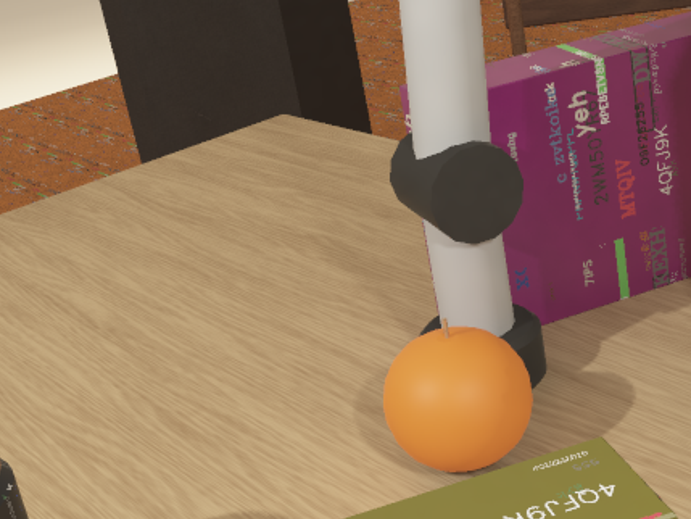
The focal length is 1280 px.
(1) Measure how much further back pixel 253,18 is relative to pixel 625,113. Reply in plain English.
Solution: The gap is 143.8 centimeters.
(2) dist the box at 633,158 to pixel 126,468? Reply in plain English.
Solution: 34.9 centimeters or so.
(3) Is the distance from the camera to pixel 672,203 smaller than the distance from the camera to pixel 422,434? Reply YES or NO.
Solution: NO
(4) Between pixel 126,468 and pixel 179,78, what's closest to the camera? Reply in plain English.
Solution: Pixel 126,468 is closer.
(5) Guess how far pixel 624,134 is from the lens. Reply in plain English.
Solution: Depth: 76.2 centimeters.
(6) If I'm looking through this camera, how far away is the box at 633,158? Reply in plain English.
Solution: 76.9 centimeters.
(7) What's the spatial distance between pixel 422,434 and pixel 625,113? Reply in plain English.
Solution: That's roughly 25.5 centimeters.
